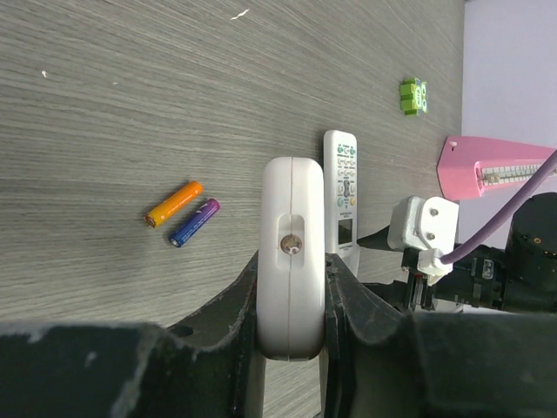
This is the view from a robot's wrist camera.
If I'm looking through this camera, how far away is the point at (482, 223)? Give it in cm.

It's about 80.9 cm away.

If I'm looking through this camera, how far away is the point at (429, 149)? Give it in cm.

It's about 65.3 cm away.

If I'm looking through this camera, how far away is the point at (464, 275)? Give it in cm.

It's about 32.6 cm away.

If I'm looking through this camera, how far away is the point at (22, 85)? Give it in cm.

It's about 19.3 cm away.

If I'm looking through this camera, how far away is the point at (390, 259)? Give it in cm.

It's about 53.1 cm away.

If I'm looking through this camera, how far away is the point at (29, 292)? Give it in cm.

It's about 19.7 cm away.

